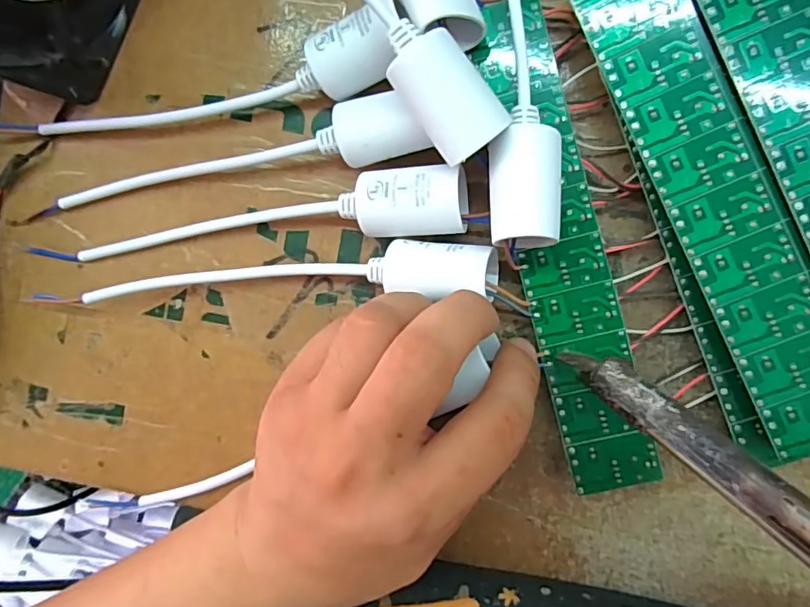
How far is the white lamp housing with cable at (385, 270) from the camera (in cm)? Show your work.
Endpoints: (35, 299), (529, 308)
Physical size ≈ 21.6 cm
Apparent size = √((529 - 35)² + (308 - 299)²) = 494 px
Focal length ≈ 540 px
Distance from the camera = focal length × physical size / apparent size = 540 × 21.6 / 494 = 23.6 cm
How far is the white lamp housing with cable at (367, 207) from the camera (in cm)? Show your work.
Endpoints: (30, 251), (463, 218)
Physical size ≈ 18.9 cm
Apparent size = √((463 - 30)² + (251 - 218)²) = 434 px
Distance from the camera = focal length × physical size / apparent size = 540 × 18.9 / 434 = 23.5 cm
